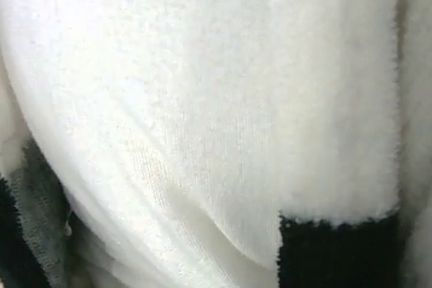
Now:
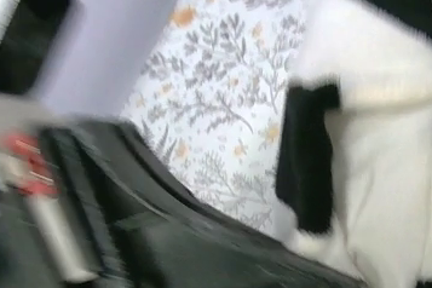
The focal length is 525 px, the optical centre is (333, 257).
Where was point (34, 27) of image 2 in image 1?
moved
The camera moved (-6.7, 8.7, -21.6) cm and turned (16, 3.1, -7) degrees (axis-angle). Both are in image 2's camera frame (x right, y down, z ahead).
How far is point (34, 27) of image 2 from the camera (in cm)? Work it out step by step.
In image 1: it moved, so can't triangulate
Depth by eye ≈ 17.4 cm
